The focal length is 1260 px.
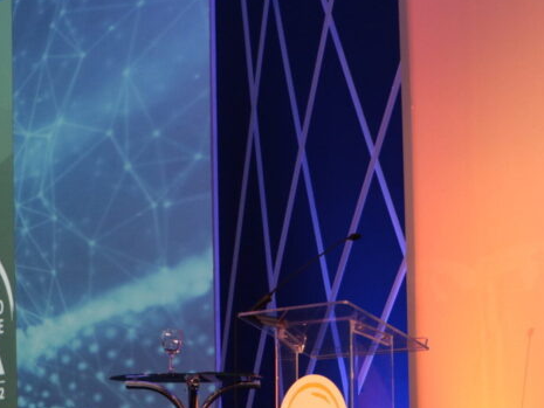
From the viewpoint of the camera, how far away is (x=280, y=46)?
16.6 feet

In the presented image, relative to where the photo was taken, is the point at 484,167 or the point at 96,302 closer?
the point at 484,167

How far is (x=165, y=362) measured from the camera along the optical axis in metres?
5.12

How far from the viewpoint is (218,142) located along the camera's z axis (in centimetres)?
519

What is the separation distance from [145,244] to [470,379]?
65.6 inches

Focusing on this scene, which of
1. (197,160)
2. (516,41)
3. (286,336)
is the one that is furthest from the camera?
(197,160)

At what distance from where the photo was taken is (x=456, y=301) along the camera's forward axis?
4.32 metres

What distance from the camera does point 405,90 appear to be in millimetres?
4559

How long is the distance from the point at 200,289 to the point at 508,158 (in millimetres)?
1440

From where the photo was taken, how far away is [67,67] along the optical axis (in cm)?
580

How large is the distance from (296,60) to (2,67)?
178 centimetres

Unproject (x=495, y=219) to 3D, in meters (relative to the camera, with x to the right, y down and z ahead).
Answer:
(0.75, 0.05, 4.25)

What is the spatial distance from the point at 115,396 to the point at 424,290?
5.24 feet

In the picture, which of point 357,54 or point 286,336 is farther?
point 357,54

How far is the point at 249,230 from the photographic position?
5.06 metres

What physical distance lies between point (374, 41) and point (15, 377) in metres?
2.35

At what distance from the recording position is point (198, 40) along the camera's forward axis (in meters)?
5.25

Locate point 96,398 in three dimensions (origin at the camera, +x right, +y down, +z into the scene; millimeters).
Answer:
(-757, 837, 5409)

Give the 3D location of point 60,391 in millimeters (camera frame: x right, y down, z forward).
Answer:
(-939, 829, 5559)

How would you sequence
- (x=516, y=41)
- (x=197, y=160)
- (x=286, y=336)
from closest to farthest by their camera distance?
1. (x=286, y=336)
2. (x=516, y=41)
3. (x=197, y=160)

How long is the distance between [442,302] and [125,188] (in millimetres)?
1689

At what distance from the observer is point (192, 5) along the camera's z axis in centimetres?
530

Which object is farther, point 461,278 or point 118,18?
point 118,18
